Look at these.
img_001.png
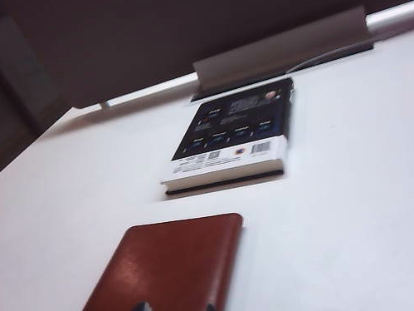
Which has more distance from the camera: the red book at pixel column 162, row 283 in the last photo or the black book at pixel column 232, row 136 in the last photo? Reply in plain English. The black book.
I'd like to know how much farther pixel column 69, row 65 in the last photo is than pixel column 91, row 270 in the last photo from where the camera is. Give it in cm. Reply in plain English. That's about 50.5 centimetres.
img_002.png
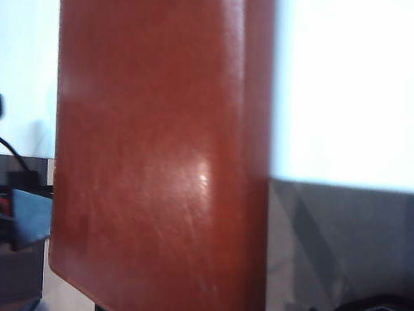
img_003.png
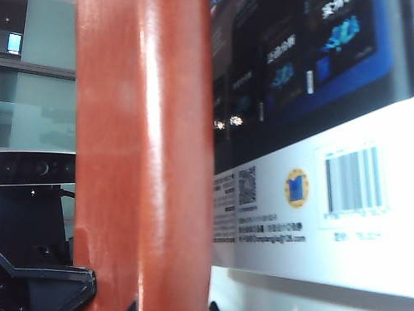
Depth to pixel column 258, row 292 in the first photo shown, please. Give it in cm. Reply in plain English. Depth: 33.9 centimetres.
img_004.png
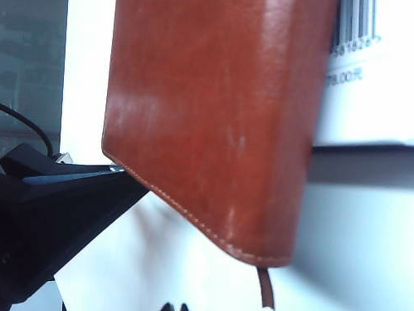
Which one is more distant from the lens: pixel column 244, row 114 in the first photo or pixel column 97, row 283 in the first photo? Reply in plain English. Pixel column 244, row 114 in the first photo is further.
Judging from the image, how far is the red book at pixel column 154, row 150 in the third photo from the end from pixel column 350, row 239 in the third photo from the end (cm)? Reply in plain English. approx 7.3 centimetres
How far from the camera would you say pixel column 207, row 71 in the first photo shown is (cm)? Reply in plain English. Depth: 86.0 centimetres.
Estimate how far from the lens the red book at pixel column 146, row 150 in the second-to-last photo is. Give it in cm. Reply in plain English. 8.6 centimetres.
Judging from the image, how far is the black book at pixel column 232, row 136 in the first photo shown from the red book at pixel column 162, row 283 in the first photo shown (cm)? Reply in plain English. It's about 25.2 centimetres.
